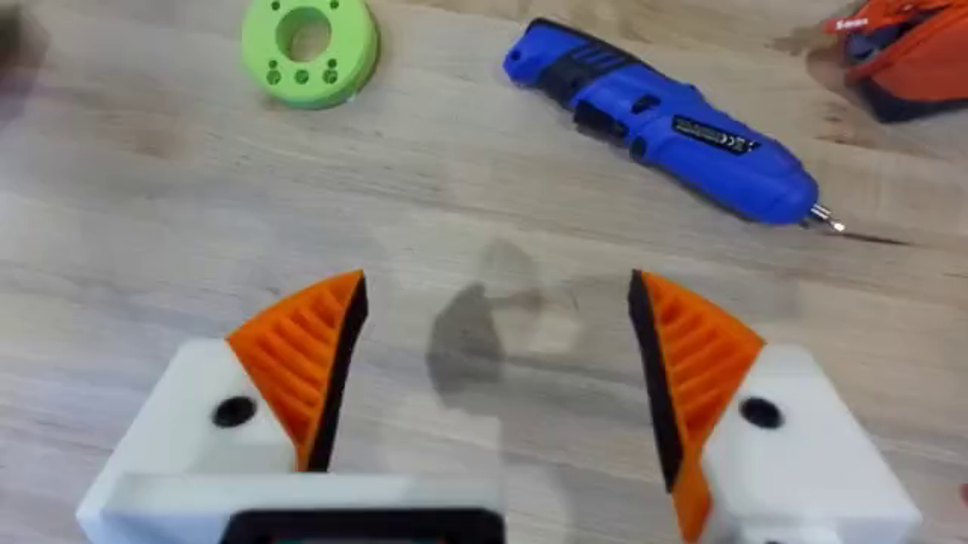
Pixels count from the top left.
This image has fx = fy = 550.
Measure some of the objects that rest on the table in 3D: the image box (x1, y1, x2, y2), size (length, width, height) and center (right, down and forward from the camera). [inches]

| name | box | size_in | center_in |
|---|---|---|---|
| blue electric screwdriver | [504, 18, 844, 233] | [8.3, 1.9, 2.0] | [4.4, -3.3, 13.2] |

